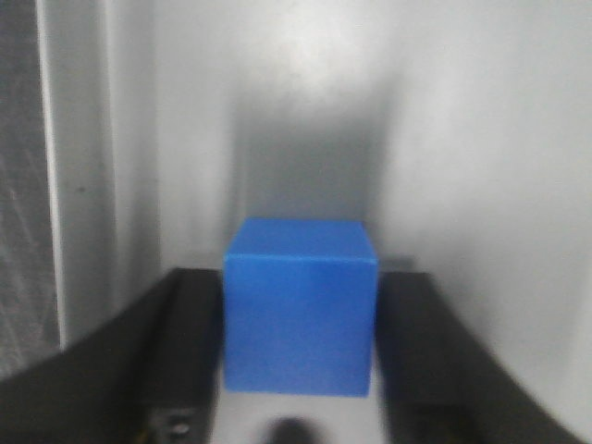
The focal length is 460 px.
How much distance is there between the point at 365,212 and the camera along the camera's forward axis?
0.132 metres

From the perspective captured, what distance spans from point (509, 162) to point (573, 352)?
0.211ft

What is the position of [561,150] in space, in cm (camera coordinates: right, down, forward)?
(7.6, -1.4, 12.6)

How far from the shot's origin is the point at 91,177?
5.09 inches

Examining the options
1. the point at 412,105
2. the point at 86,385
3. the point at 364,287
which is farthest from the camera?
the point at 412,105

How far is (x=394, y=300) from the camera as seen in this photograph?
101mm

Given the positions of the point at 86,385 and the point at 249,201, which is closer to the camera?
the point at 86,385

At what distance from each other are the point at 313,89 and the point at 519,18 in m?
0.056

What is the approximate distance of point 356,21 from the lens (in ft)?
0.393

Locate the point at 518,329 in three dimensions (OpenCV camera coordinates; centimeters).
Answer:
(7.1, 3.9, 13.9)

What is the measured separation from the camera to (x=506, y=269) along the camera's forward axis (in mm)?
135

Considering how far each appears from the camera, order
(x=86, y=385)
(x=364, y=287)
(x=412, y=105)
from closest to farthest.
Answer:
(x=86, y=385)
(x=364, y=287)
(x=412, y=105)

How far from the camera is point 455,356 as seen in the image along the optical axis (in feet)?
0.269

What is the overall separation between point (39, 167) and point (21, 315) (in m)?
0.049

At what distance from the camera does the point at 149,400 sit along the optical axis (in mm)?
76

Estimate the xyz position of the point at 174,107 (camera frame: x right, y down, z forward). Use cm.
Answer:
(-3.0, -2.6, 12.7)

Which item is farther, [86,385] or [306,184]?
[306,184]

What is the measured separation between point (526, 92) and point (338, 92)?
1.97 inches

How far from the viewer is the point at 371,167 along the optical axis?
0.129 meters

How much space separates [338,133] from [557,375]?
0.102m

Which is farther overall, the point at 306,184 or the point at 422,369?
the point at 306,184

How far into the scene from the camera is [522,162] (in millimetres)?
127

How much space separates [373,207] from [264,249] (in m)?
0.039
